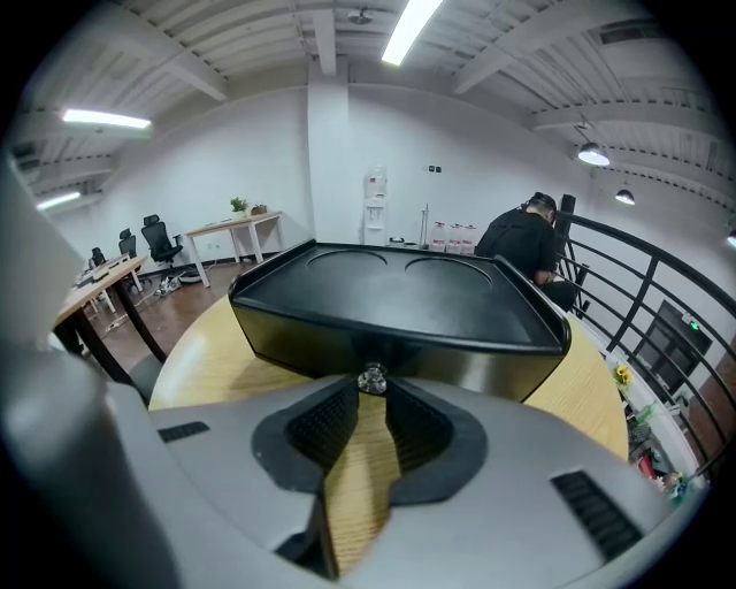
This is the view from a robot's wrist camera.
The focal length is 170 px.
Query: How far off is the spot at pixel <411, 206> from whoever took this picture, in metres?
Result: That's 2.504 metres.
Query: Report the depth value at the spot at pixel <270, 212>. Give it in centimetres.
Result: I'd say 232.7 centimetres.
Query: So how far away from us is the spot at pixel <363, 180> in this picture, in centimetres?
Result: Somewhere near 226.4 centimetres.
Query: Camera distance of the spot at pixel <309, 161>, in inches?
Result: The camera is 76.1 inches from the spot at pixel <309, 161>.
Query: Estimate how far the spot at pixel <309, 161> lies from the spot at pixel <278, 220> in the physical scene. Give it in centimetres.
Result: I'd say 99.2 centimetres.
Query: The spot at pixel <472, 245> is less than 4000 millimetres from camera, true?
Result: yes
